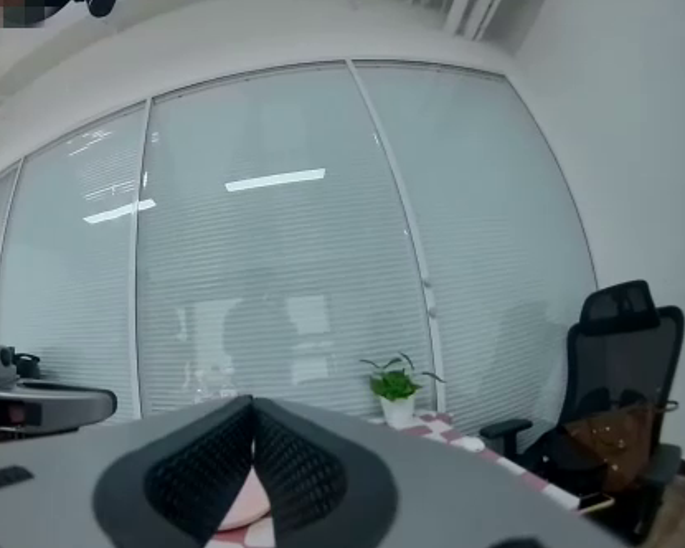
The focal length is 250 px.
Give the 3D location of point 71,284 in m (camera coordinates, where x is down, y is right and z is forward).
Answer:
(0.042, -1.146, 0.663)

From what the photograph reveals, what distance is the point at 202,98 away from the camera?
962mm

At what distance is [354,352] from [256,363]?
0.338 m

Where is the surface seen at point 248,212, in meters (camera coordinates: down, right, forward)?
(-0.240, -0.345, 0.879)

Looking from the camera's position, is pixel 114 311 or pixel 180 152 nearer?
pixel 114 311

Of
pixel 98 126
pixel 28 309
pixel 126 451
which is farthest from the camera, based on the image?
pixel 98 126

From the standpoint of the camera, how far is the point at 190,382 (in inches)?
28.42

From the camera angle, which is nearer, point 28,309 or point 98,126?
point 28,309

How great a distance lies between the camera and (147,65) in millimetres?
954

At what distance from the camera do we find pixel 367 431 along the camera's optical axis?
8.2 centimetres

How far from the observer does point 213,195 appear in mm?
867

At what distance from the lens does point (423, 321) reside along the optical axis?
90.9cm

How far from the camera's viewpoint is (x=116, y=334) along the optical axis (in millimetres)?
676

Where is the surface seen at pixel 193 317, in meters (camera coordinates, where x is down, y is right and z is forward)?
(0.160, -0.519, 0.768)

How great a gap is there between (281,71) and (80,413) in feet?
4.950

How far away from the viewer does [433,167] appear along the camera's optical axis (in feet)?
3.470

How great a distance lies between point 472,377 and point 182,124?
5.366ft

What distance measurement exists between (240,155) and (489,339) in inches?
48.18

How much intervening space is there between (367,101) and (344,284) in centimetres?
87.3

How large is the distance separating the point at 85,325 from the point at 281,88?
4.702ft

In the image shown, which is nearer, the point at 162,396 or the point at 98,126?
the point at 162,396

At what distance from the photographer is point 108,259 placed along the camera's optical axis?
722 mm

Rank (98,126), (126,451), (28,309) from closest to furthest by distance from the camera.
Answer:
(126,451) → (28,309) → (98,126)
